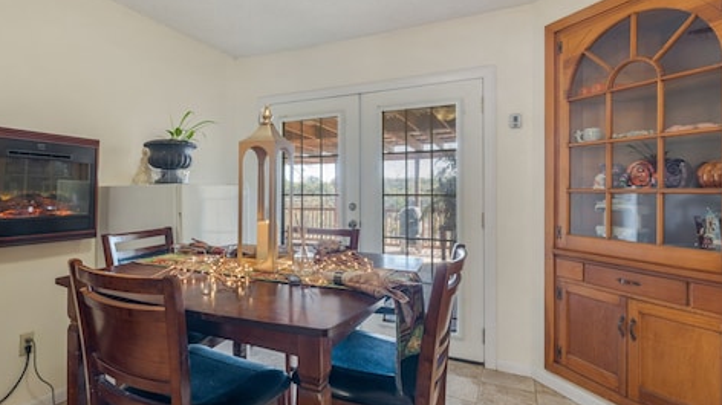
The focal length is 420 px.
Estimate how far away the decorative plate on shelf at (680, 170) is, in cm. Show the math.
Endpoints: (663, 172), (694, 172)
True span ≈ 15.0 cm
Span in pixels = 694 - 663 = 31 px
Depth = focal length * true span / span in pixels = 420 * 15.0 / 31 = 203.2 cm
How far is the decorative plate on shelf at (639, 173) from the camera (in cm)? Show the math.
Endpoints: (626, 173), (655, 173)
True span ≈ 15.3 cm
Span in pixels = 655 - 626 = 29 px
Depth = focal length * true span / span in pixels = 420 * 15.3 / 29 = 221.6 cm
